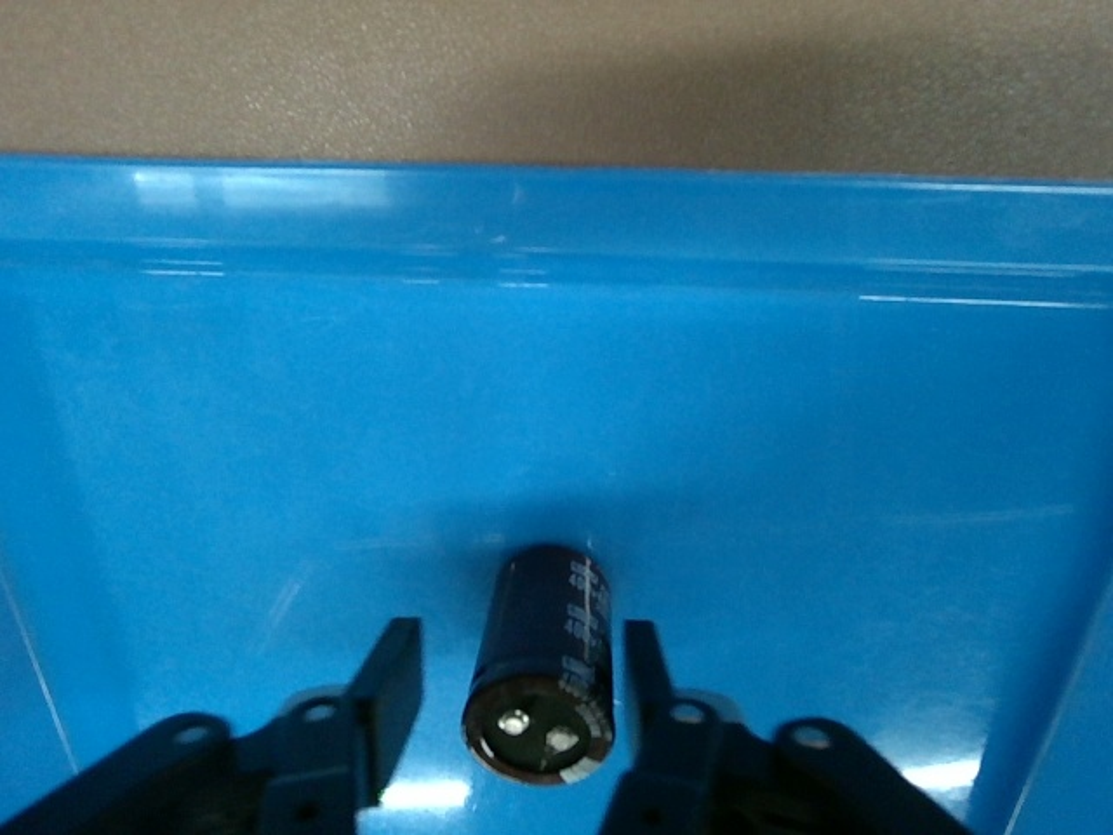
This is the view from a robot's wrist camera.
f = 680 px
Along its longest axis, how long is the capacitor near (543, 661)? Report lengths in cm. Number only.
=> 5.3
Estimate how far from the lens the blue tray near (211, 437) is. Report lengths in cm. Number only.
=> 16.2
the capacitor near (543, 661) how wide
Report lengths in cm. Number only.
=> 2.8
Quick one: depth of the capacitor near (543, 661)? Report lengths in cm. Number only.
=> 13.0
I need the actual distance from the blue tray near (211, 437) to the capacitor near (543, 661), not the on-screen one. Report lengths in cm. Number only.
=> 9.7
